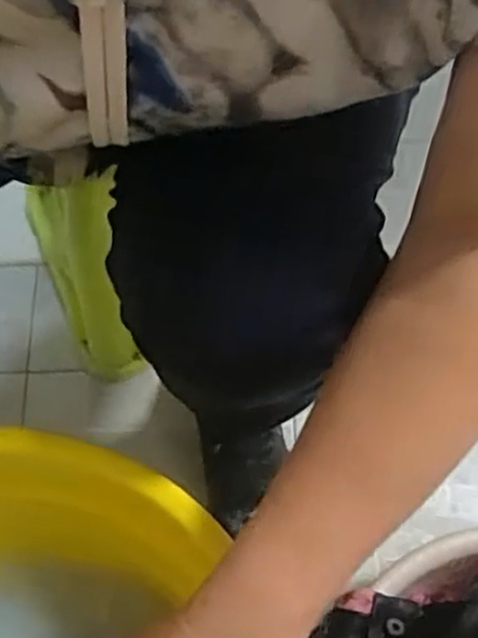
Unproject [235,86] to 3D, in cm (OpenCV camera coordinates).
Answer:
(-0.4, -8.4, 30.6)

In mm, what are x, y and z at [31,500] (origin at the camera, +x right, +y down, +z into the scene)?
(-141, 123, 460)

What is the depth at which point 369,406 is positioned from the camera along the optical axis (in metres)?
0.309

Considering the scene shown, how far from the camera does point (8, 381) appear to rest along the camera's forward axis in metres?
0.809

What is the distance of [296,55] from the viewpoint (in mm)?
296

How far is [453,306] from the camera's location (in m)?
0.300

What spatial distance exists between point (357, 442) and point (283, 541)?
5.3cm

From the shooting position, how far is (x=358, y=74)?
30.3 cm

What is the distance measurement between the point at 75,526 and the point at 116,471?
0.099 meters

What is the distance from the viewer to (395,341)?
1.024 ft

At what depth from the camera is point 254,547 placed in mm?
308

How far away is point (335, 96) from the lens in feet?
1.028

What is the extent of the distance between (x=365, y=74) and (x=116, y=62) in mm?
92

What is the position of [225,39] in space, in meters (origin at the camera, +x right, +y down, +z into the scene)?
(-0.007, -0.095, 0.291)

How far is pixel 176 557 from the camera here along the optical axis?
46.3 centimetres
